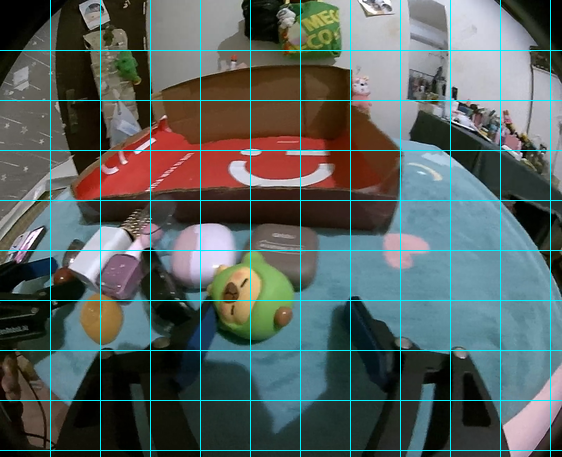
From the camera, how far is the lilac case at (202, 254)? 130 mm
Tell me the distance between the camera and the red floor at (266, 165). 272 mm
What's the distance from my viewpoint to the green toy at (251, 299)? 95 mm
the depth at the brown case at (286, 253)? 135 mm
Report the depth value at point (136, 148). 283 mm
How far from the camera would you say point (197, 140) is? 378 mm
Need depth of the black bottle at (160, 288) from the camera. 100 mm
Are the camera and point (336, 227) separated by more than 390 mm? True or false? false
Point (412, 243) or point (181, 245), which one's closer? point (181, 245)
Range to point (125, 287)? 122 mm
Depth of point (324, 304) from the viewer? 125 mm
